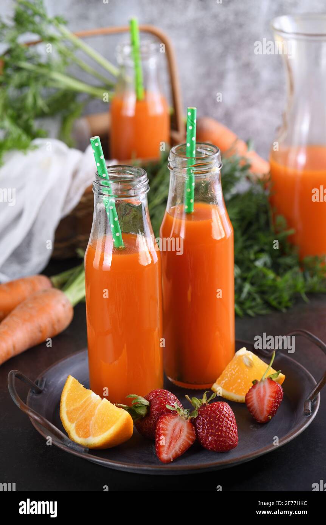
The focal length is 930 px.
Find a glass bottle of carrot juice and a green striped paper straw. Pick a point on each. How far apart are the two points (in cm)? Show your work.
Glass bottle of carrot juice: at (197, 273), depth ~ 68.6 cm
Green striped paper straw: at (106, 199), depth ~ 63.9 cm
Difference across the image ~ 8.3 cm
Depth difference = 68.6 - 63.9 = 4.7 cm
Straight-line distance = sqrt(difference across the image**2 + depth difference**2) = sqrt(8.3**2 + 4.7**2) = 9.5 cm
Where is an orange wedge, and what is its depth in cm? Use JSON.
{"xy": [242, 375], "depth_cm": 69.1}
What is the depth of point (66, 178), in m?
0.93
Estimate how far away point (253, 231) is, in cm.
94.3
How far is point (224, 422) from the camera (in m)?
0.63
